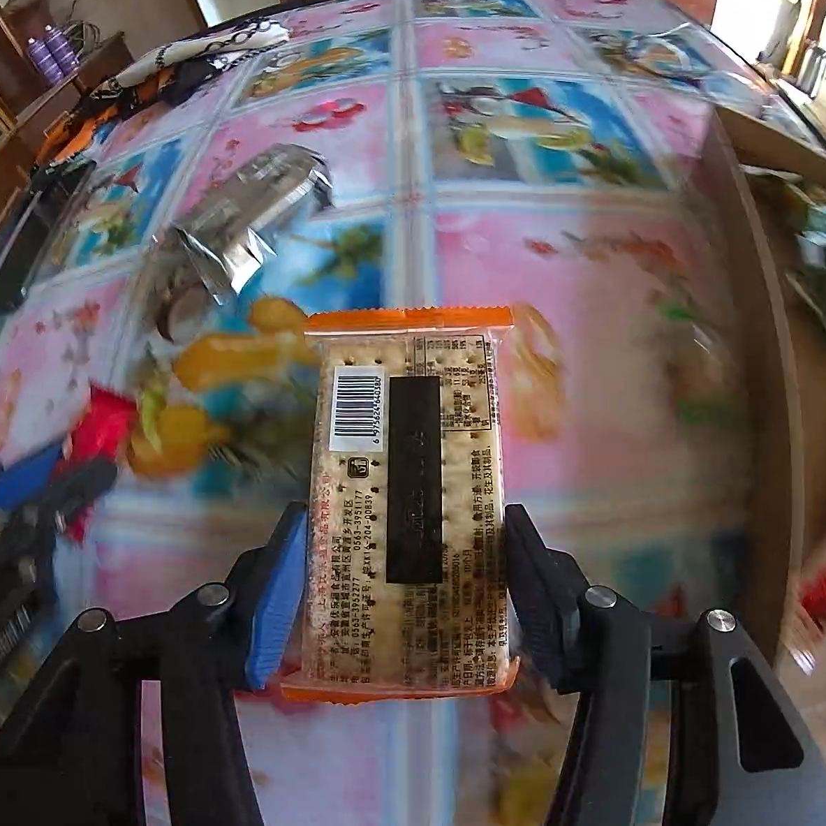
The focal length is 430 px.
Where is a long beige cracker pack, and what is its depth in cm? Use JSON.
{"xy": [407, 572], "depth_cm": 10.4}
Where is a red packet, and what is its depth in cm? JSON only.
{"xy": [108, 417], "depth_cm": 15.0}
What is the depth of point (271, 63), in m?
0.291
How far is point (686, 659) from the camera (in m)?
0.057
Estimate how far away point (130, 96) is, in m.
0.307
